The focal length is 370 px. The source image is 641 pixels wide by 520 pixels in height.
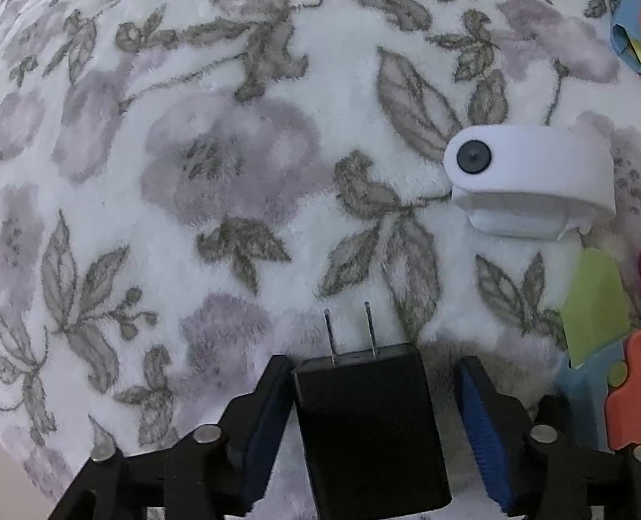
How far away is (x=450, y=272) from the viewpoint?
0.120 meters

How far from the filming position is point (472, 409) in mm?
95

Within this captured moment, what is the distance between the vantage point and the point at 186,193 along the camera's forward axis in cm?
13.2

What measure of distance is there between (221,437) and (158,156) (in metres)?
0.109

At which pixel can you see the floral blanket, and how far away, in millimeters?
(195,158), 133 millimeters

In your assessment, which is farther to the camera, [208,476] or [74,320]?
[74,320]

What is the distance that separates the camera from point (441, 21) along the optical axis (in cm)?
12.7

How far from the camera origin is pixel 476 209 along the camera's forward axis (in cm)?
11.2

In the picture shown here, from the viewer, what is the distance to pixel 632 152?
0.377ft

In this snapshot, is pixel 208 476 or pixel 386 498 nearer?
pixel 208 476

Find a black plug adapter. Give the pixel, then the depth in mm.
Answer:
(370, 428), 99 mm

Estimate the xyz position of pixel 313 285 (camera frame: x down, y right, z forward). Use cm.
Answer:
(0.9, -0.2, 12.5)

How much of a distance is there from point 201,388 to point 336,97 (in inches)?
4.72

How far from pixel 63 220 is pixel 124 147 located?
0.045 meters

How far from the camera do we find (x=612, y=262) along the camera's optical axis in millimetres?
102

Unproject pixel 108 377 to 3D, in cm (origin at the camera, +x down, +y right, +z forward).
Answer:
(4.8, -9.2, 13.1)

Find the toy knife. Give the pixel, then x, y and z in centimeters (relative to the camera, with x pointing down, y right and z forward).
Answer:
[612,372], at (4.0, 10.1, 9.4)

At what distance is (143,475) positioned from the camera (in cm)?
7.0

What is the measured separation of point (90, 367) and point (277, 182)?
0.371 ft

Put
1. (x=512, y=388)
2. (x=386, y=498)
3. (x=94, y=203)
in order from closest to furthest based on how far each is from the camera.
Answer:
(x=386, y=498) → (x=512, y=388) → (x=94, y=203)
